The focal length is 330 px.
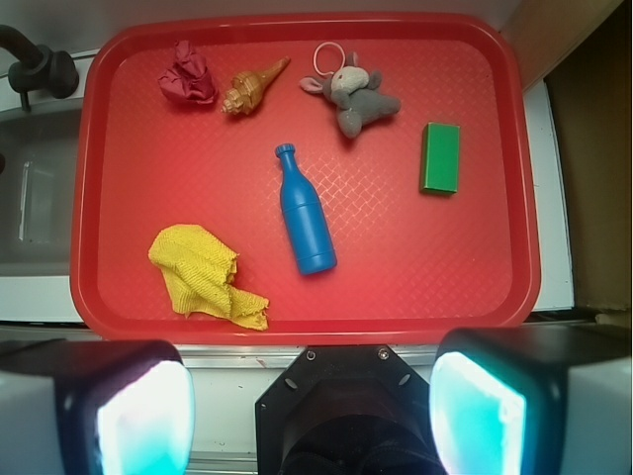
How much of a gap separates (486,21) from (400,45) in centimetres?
9.0

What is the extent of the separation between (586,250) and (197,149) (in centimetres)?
37.2

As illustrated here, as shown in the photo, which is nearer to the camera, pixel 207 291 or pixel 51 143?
pixel 207 291

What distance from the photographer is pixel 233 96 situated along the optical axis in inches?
11.26

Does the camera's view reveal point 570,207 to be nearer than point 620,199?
No

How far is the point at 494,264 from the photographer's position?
28.9 centimetres

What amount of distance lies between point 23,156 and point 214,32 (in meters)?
0.235

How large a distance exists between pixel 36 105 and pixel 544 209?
1.718 ft

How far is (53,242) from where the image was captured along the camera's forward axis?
1.002 feet

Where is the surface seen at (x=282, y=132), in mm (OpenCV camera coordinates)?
(-17, -104, 306)

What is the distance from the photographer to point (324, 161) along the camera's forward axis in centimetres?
30.2

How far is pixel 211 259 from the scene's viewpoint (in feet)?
0.818

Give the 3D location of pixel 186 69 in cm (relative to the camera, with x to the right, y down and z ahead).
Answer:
(-10.0, -15.1, 27.7)

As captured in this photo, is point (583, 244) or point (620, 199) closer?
point (620, 199)

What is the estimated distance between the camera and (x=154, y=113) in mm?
311

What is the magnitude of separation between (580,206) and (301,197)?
0.257 m

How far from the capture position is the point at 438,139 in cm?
29.0

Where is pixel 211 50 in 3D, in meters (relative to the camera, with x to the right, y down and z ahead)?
(-0.089, -0.190, 0.315)

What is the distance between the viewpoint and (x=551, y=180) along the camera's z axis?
0.973 feet

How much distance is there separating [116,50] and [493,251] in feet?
1.357

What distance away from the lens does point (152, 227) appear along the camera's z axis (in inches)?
11.88
